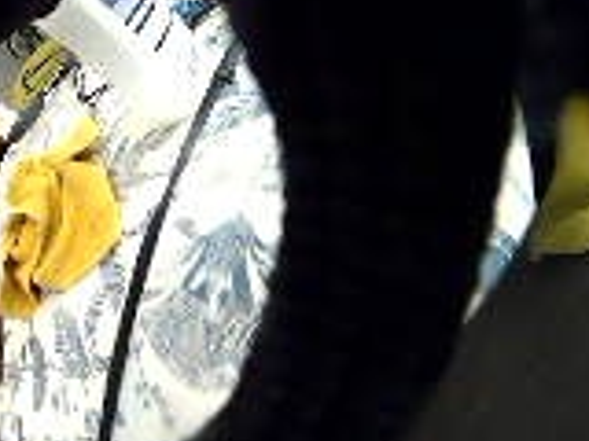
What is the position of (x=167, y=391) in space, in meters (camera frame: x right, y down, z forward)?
(-0.061, 0.089, 0.116)

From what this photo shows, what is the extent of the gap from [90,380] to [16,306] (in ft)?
0.413

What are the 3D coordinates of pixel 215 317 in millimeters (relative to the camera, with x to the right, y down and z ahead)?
(-37, 48, 126)

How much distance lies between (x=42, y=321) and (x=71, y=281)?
0.210 feet

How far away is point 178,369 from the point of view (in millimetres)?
120

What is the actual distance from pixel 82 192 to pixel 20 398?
215mm

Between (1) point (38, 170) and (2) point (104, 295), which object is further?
(1) point (38, 170)

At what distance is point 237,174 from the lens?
15.6 cm

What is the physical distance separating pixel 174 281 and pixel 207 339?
4.0 centimetres

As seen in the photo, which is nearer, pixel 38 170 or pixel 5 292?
pixel 5 292

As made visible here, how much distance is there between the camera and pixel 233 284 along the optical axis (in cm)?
13.0

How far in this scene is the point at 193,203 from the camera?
15.8 centimetres

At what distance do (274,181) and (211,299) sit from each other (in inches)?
2.71

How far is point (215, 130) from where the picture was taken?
0.178 meters

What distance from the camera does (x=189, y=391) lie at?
114 millimetres

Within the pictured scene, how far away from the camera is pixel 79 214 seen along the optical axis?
18.0 cm

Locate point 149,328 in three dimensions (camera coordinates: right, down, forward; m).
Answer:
(-0.079, 0.062, 0.134)

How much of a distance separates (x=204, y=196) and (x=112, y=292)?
9.1 centimetres

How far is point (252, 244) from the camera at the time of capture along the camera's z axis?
0.136m

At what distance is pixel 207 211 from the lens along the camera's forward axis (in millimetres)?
152
